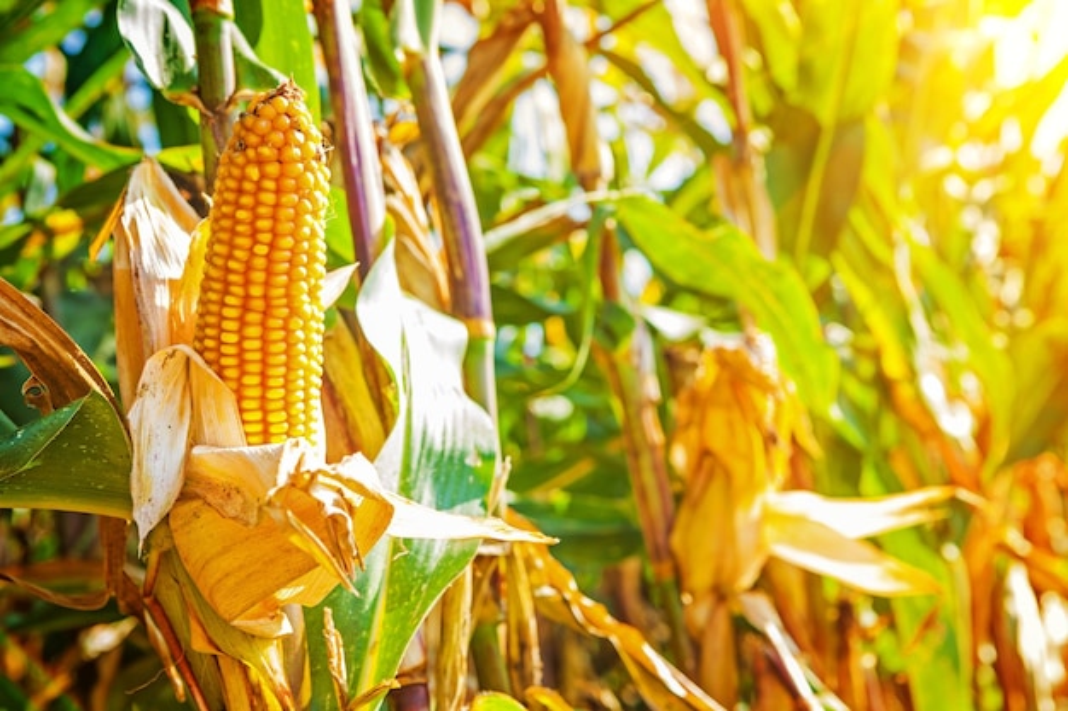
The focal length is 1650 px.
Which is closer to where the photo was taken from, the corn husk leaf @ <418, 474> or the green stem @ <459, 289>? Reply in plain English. Between the corn husk leaf @ <418, 474> and the green stem @ <459, 289>, the one that comes first in depth is the corn husk leaf.
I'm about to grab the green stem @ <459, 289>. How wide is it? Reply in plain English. The physical width of the green stem @ <459, 289> comes out to 16 mm.
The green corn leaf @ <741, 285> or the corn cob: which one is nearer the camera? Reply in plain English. Measured from the camera, the closer of the green corn leaf @ <741, 285> and the corn cob is the corn cob.
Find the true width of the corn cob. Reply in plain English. The true width of the corn cob is 48 mm.
